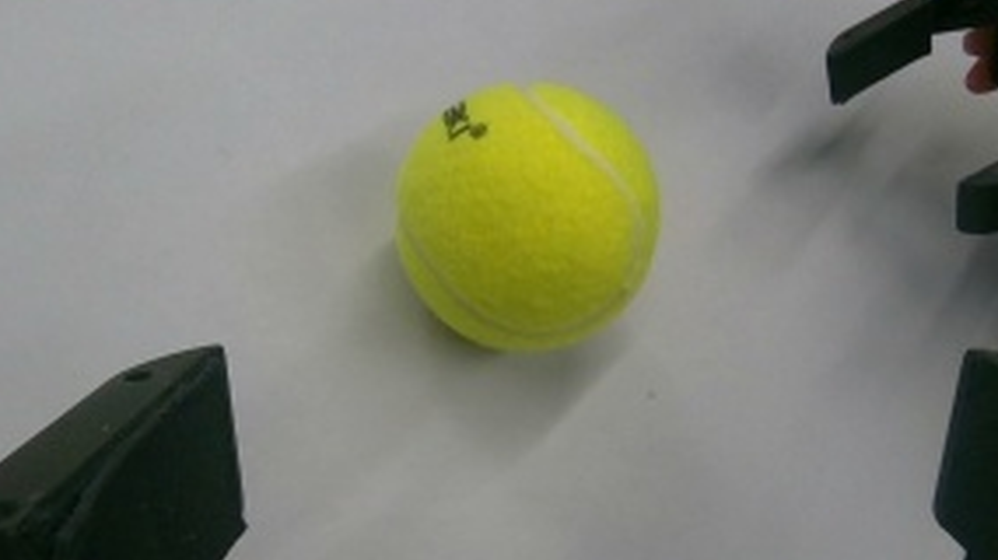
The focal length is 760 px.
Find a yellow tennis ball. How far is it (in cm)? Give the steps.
Pixel: (527, 236)
Edge pixels: (527, 89), (527, 348)
Apparent size = 348 - 89 = 259 px
Actual size ≈ 5.9 cm
Distance = focal length · actual size / apparent size = 760 · 5.9 / 259 = 17.3 cm
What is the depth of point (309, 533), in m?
0.173
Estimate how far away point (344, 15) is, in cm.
24.8
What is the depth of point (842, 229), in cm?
30.0
